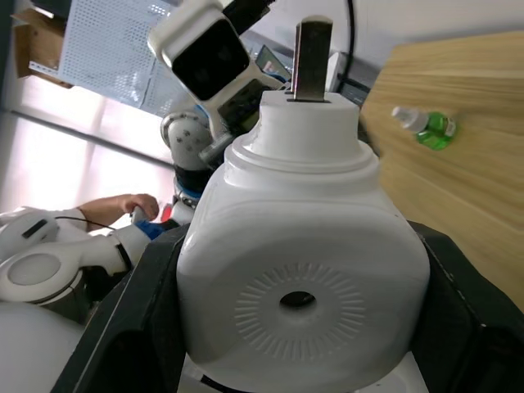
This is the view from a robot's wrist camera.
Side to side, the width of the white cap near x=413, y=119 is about 3 cm.
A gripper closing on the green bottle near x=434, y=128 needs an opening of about 4 cm.
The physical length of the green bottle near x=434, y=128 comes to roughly 8 cm.
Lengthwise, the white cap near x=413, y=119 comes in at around 5 cm.
